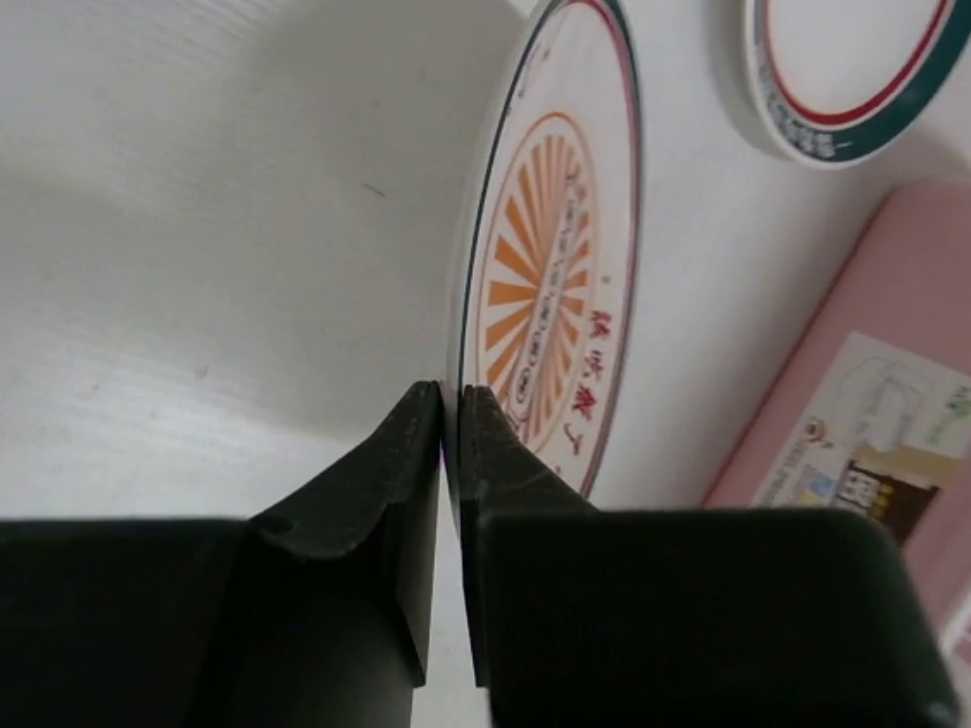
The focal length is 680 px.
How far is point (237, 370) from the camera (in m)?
0.241
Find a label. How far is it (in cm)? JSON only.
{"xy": [887, 430], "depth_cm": 34.9}
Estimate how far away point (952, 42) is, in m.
0.350
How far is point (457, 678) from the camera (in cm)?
38.0
